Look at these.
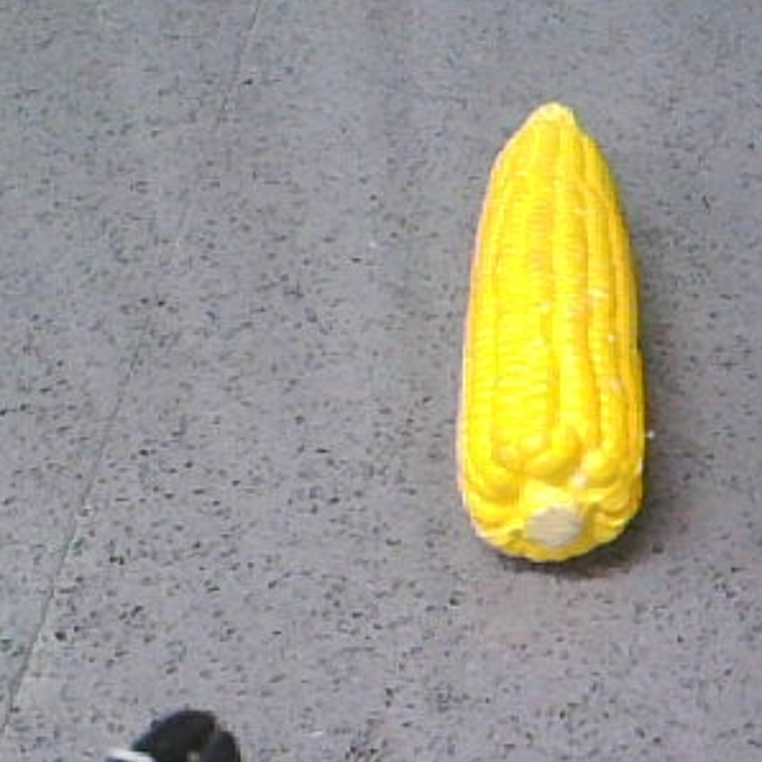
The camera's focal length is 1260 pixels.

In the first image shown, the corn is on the right.
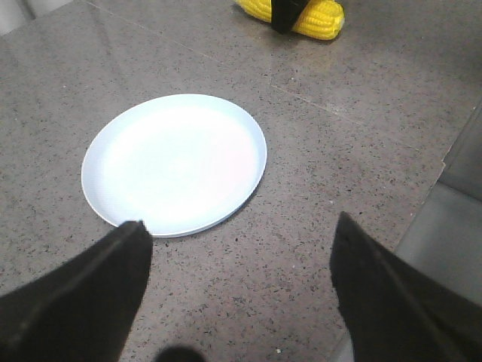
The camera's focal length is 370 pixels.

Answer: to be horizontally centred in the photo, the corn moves left.
